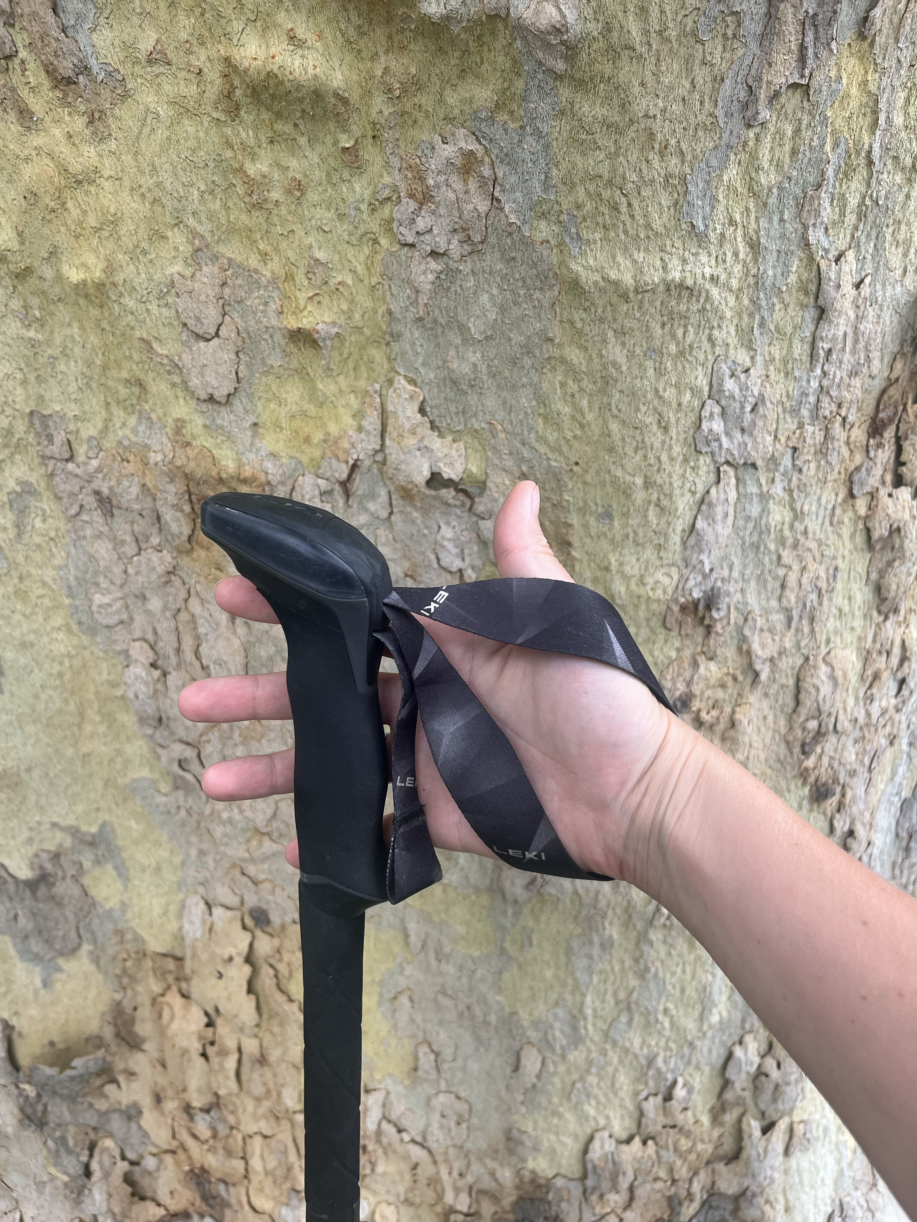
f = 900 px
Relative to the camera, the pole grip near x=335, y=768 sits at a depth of 33.0cm.
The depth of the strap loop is 32.7cm.
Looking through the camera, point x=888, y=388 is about 36.9cm away.
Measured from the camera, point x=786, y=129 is 31.3cm away.
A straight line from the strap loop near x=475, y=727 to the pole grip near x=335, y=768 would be 5.4cm long.
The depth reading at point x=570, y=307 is 33.2cm.
